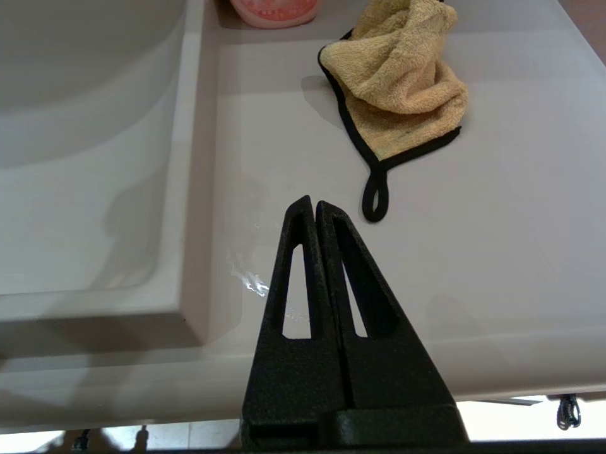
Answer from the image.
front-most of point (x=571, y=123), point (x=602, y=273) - Point (x=602, y=273).
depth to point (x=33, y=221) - 34 centimeters.
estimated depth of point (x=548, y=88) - 38 centimeters.
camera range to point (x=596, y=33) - 58 centimeters.
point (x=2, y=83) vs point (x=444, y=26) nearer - Point (x=444, y=26).
